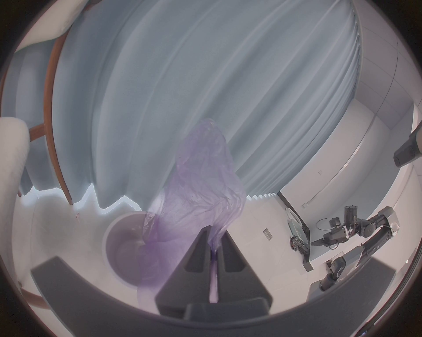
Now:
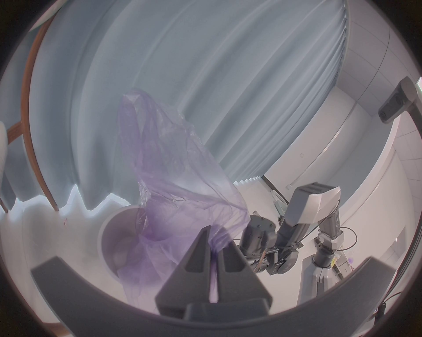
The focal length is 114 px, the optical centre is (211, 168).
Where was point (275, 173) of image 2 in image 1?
[292, 190]
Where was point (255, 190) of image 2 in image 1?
[269, 207]
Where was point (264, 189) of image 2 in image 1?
[278, 207]
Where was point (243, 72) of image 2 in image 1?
[255, 89]
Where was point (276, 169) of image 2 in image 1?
[293, 185]
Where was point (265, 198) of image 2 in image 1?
[279, 216]
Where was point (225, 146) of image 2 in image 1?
[238, 162]
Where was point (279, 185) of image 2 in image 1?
[294, 203]
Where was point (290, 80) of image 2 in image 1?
[306, 95]
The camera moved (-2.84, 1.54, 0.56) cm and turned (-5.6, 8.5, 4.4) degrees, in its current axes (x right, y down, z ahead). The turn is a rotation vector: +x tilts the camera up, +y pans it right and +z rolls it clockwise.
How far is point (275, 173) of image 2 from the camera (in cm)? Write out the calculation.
In image 1: (292, 190)
Lens distortion: too large to triangulate
Estimated depth ≈ 220.4 cm
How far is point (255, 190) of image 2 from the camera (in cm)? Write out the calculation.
In image 1: (269, 207)
Lens distortion: too large to triangulate
Estimated depth ≈ 162.0 cm
